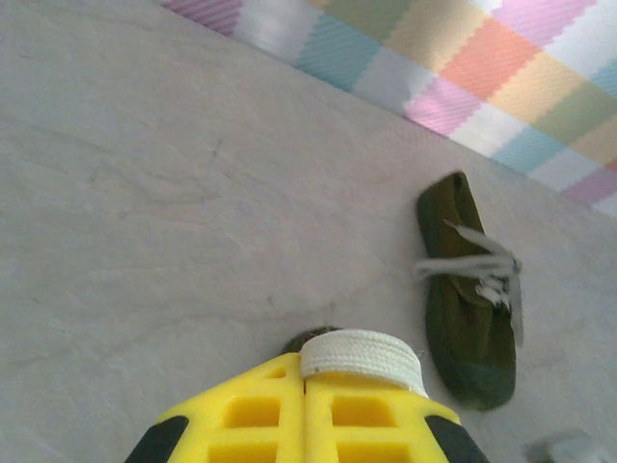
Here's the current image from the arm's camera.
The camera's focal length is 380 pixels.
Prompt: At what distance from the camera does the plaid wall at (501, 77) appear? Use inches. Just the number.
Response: 19.7

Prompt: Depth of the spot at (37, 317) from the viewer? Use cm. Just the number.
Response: 25.2

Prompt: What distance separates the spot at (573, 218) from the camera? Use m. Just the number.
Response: 0.658

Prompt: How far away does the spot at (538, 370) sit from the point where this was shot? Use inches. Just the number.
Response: 17.4

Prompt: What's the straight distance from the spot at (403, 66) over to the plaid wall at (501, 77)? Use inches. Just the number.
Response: 5.2

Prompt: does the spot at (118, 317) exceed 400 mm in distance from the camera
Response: no

